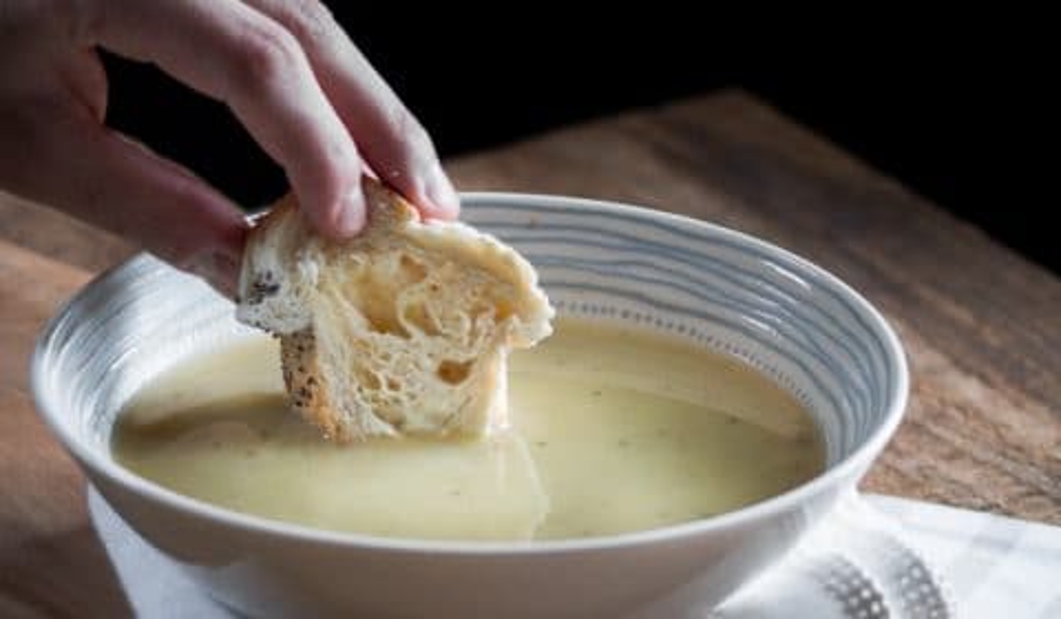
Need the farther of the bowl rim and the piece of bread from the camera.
The piece of bread
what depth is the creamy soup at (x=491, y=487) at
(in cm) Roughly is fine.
75 centimeters
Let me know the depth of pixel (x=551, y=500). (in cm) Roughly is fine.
74 centimeters
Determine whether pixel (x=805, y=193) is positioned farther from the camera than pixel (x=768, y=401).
Yes
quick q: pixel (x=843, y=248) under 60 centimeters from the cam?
No
